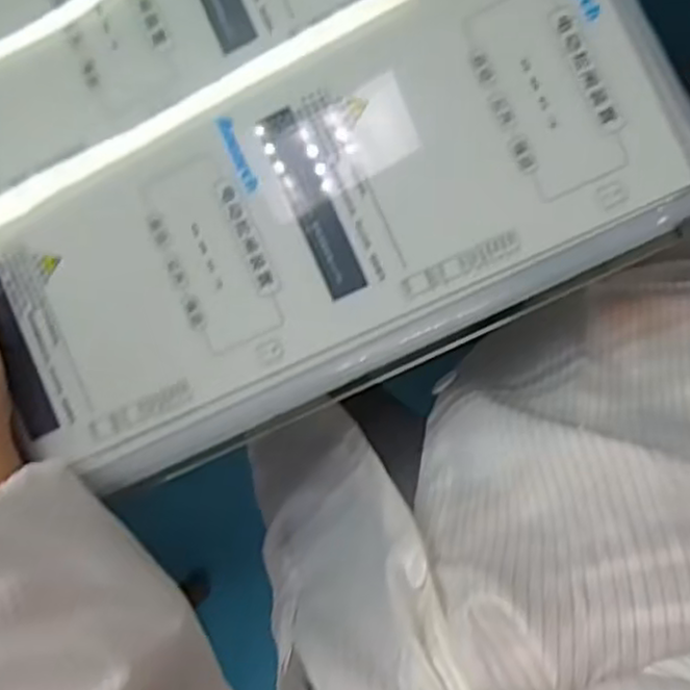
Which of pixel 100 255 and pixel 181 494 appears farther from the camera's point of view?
pixel 181 494

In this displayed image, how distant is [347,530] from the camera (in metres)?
0.45

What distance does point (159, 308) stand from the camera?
38.8 cm

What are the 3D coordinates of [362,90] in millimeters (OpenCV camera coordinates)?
(9, -125, 355)

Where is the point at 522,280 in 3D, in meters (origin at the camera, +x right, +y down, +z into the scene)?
(0.084, -0.031, 0.344)

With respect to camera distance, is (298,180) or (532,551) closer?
(532,551)

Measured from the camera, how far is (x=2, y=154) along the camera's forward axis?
0.41 metres

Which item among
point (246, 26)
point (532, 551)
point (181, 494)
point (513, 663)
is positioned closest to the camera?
point (513, 663)

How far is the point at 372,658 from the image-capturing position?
32.6 cm

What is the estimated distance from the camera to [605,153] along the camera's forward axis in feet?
1.08

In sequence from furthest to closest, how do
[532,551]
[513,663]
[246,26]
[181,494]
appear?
1. [181,494]
2. [246,26]
3. [532,551]
4. [513,663]

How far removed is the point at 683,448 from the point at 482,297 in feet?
0.38

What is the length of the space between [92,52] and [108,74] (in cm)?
1.3

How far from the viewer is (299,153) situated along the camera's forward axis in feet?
1.19

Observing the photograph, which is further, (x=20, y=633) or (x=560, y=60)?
(x=20, y=633)

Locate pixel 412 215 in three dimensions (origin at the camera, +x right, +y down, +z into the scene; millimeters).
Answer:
(33, -63, 355)

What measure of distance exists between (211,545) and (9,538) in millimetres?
999

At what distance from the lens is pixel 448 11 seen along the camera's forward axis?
1.109 ft

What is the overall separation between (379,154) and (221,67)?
9.3 cm

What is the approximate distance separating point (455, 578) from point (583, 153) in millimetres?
194

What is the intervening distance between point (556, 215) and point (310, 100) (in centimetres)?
13.2

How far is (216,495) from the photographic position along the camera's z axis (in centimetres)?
131.7

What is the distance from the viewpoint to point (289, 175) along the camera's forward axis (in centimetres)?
36.6
